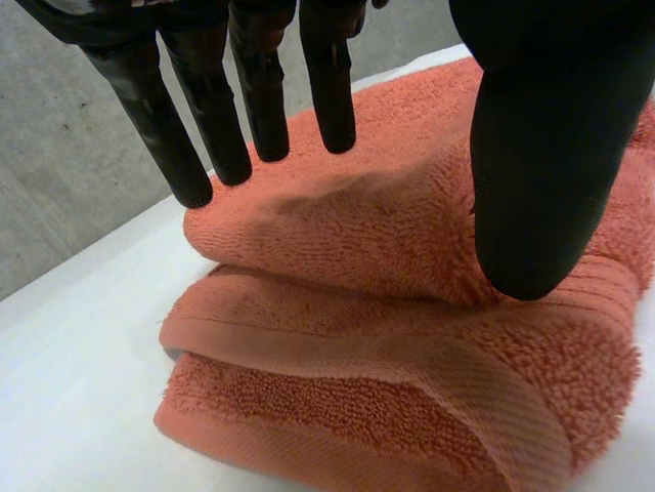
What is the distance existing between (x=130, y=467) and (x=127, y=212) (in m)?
0.525

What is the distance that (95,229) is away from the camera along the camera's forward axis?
0.587 m

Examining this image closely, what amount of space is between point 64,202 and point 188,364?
491 millimetres

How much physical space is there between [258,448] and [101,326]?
20.6 centimetres

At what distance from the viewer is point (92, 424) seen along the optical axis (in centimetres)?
19.8

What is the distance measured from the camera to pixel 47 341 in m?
0.316

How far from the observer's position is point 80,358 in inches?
10.47

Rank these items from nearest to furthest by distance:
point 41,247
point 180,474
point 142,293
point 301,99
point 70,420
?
point 180,474
point 70,420
point 142,293
point 41,247
point 301,99

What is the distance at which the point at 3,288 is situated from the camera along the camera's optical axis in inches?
20.61

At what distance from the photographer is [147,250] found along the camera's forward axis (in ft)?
1.357

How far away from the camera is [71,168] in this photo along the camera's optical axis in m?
0.560

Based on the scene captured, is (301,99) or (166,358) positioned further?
(301,99)

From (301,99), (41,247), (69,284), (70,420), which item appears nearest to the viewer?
(70,420)

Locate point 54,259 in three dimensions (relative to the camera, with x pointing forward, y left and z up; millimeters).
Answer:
(558, 383, -15)

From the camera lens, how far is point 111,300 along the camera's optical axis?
0.335 m

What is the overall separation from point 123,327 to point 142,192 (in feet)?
1.327

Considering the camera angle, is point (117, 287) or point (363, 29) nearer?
point (117, 287)

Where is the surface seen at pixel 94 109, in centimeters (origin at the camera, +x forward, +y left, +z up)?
(57.2, 33.6, 20.1)

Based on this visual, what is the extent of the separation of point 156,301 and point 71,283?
0.217 metres

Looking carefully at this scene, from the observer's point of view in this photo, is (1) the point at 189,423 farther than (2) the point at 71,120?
No

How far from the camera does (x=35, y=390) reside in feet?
0.830

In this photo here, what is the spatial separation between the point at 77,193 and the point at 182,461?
1.754 feet

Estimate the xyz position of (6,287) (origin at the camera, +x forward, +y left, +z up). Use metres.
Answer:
(0.526, 0.425, -0.050)
